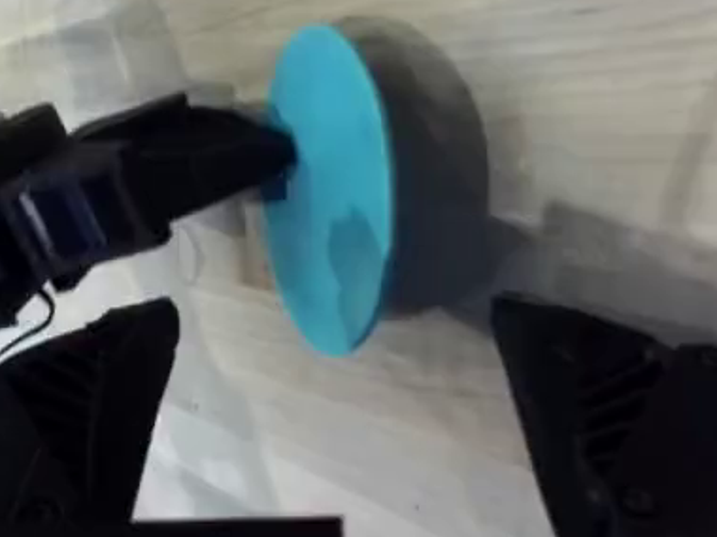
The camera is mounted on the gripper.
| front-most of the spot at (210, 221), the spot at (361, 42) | the spot at (361, 42) |
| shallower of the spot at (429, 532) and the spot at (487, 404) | the spot at (487, 404) |
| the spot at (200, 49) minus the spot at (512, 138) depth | 9.6 centimeters |
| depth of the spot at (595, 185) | 19.9 centimeters |
